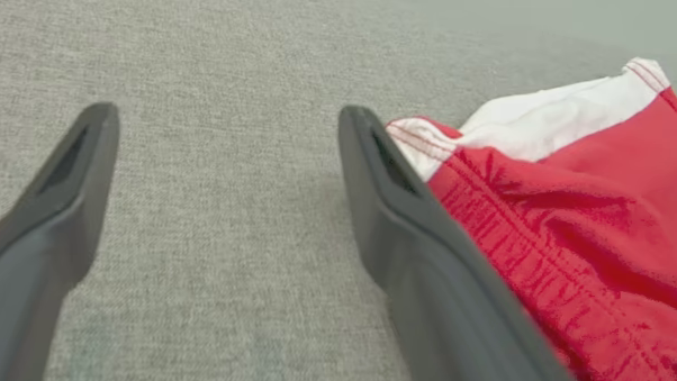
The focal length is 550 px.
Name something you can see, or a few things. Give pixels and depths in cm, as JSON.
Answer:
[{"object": "shorts", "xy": [673, 256], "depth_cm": 19.7}]

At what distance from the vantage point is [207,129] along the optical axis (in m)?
0.208

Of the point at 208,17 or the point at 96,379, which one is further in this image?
the point at 208,17

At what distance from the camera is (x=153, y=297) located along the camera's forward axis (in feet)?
0.524

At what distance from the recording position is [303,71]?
261 millimetres

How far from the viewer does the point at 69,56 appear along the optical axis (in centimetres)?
20.1

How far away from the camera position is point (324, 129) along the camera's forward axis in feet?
0.780

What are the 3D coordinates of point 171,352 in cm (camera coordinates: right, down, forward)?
(-4.6, 4.5, 15.3)

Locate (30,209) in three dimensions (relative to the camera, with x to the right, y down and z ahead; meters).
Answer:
(-0.043, 0.003, 0.073)

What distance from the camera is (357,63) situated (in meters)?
0.285

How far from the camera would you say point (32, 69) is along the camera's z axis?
0.189m

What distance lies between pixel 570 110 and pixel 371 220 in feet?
0.782

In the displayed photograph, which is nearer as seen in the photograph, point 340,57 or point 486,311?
point 486,311

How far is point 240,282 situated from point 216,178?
4.0cm

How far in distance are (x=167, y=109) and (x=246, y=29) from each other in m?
0.083

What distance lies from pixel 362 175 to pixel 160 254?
0.096m

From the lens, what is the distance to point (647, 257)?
189 mm

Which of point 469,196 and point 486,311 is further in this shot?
point 469,196
